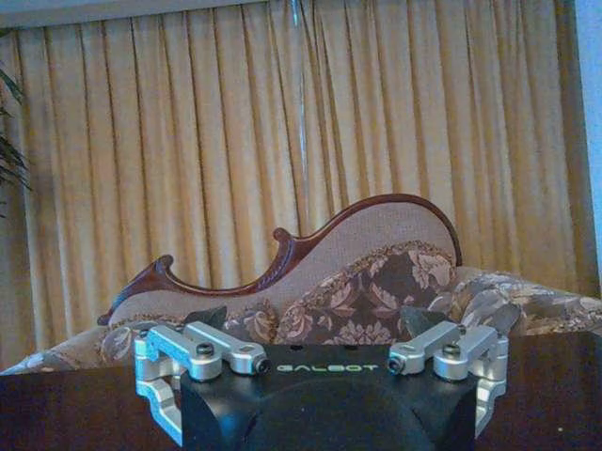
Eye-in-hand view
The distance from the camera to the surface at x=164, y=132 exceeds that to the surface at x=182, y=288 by 0.52 m.
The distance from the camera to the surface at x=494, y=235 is 2.25 m.
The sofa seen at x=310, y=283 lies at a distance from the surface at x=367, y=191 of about 0.86 m.
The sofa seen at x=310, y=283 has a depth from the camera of 1.65 m.
